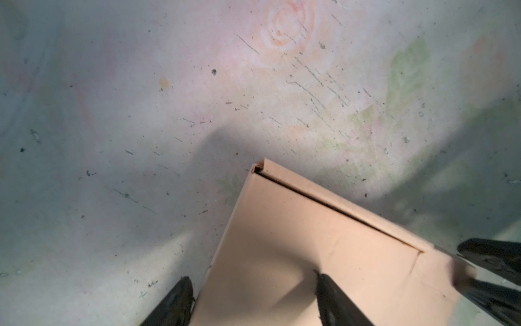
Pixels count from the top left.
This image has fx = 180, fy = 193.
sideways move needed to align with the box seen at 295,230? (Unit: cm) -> Right by 1.9 cm
